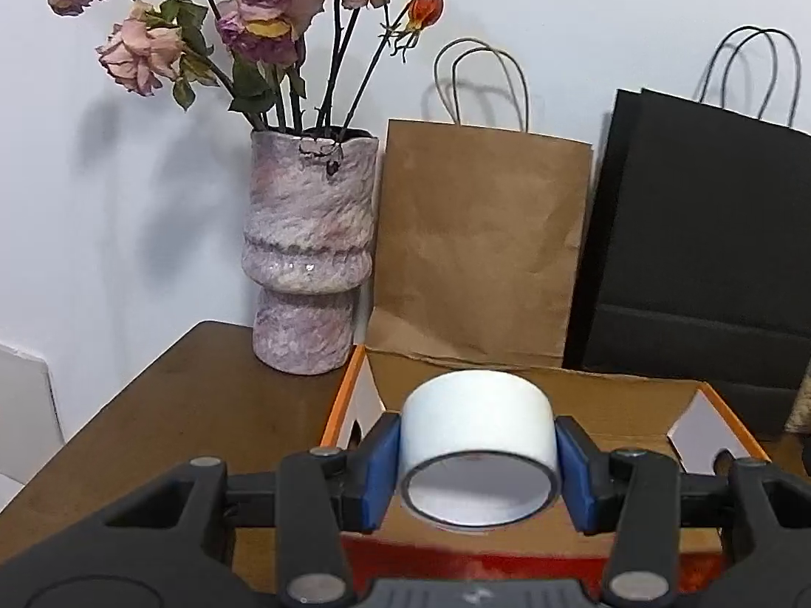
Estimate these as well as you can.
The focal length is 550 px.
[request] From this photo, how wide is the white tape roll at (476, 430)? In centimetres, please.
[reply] 3.8 centimetres
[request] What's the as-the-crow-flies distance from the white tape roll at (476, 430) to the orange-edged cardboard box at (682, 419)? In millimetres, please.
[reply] 441 millimetres
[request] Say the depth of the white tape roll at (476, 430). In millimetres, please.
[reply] 126 millimetres
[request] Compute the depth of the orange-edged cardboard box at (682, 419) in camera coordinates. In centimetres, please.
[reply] 50.8 centimetres
